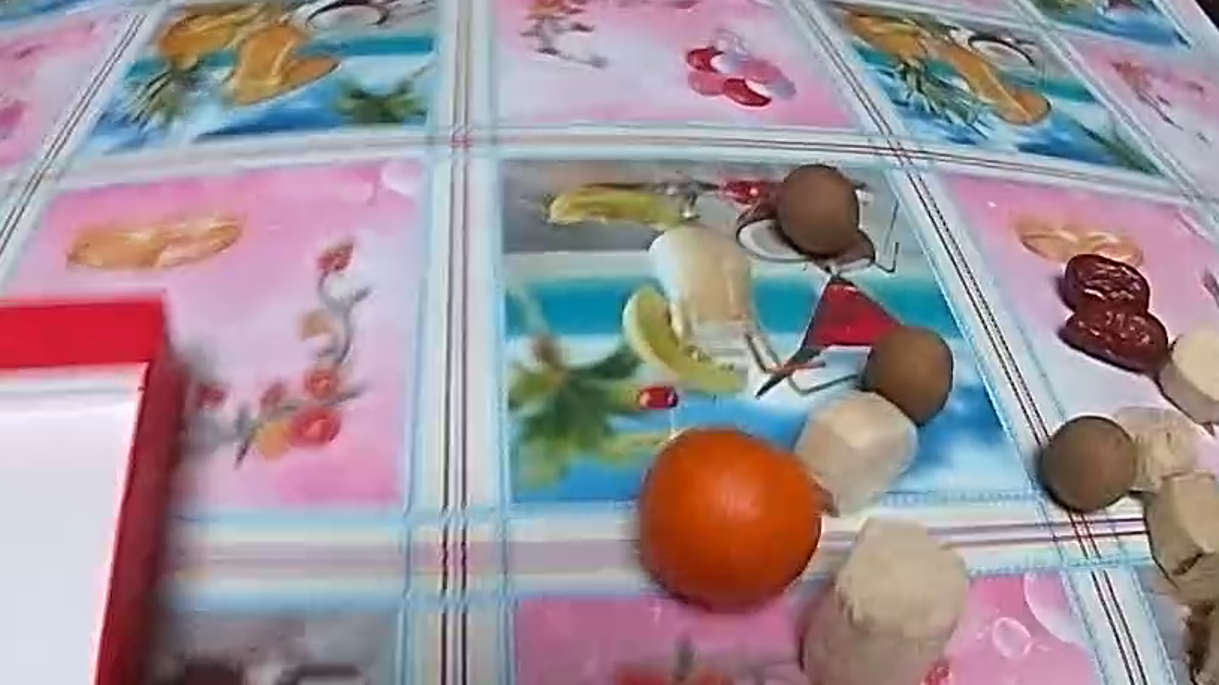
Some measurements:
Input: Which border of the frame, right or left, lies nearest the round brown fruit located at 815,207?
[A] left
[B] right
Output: [B] right
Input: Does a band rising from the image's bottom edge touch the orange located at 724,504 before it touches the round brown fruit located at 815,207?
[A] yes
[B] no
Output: [A] yes
